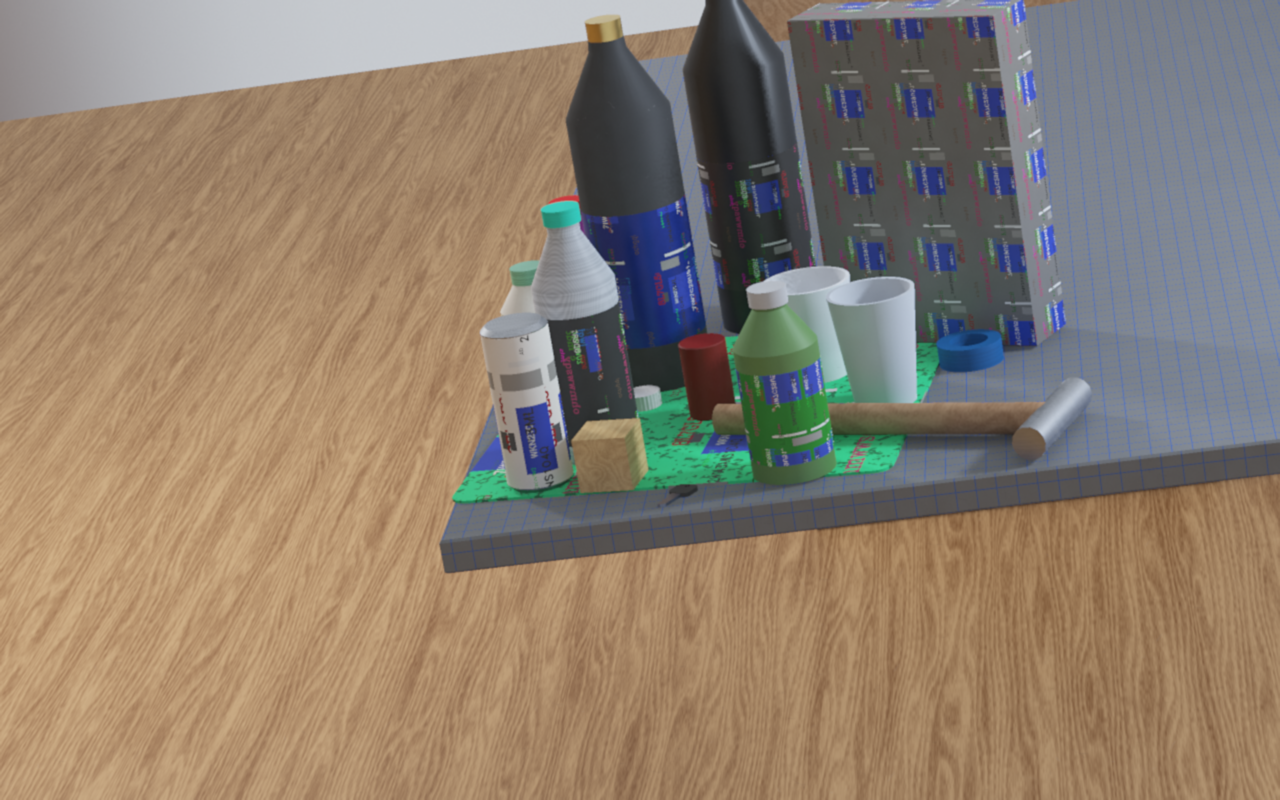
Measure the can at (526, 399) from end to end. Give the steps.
Physical span ≈ 14.1 cm
Endpoints: (511, 314), (543, 491)
Span in the image = √((543 − 511)² + (491 − 314)²) = 180 px
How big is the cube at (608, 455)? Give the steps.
Physical span ≈ 5.6 cm
Endpoints: (574, 457), (645, 453)
Span in the image = √((645 − 574)² + (457 − 453)²) = 71 px
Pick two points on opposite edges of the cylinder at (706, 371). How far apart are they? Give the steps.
Physical span ≈ 6.1 cm
Endpoints: (700, 334), (713, 409)
Span in the image = √((713 − 700)² + (409 − 334)²) = 76 px
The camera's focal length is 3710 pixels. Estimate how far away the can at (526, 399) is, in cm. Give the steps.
Distance = focal length × physical span ÷ span in the image = 3710 × 14.1 ÷ 180 = 290.6 cm
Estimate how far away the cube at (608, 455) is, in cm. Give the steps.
Distance = focal length × physical span ÷ span in the image = 3710 × 5.6 ÷ 71 = 292.6 cm
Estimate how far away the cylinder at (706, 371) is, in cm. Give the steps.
Distance = focal length × physical span ÷ span in the image = 3710 × 6.1 ÷ 76 = 297.8 cm
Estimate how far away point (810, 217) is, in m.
3.54
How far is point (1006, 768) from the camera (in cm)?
386.4
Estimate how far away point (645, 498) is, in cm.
285.3
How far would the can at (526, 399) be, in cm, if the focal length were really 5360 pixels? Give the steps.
Distance = focal length × physical span ÷ span in the image = 5360 × 14.1 ÷ 180 = 419.9 cm
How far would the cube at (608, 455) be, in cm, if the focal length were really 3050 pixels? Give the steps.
Distance = focal length × physical span ÷ span in the image = 3050 × 5.6 ÷ 71 = 240.6 cm
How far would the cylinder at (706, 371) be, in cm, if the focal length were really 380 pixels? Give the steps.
Distance = focal length × physical span ÷ span in the image = 380 × 6.1 ÷ 76 = 30.5 cm
